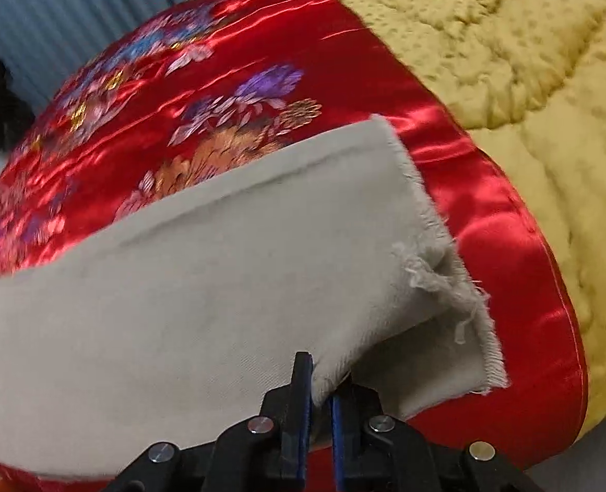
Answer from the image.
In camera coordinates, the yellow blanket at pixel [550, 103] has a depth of 156 mm.
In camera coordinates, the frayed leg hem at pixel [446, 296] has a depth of 104 mm.
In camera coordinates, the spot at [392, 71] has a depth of 243 mm.
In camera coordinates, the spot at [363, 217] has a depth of 151 mm.
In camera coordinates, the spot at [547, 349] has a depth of 98 mm.
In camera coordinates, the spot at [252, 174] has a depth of 191 mm.
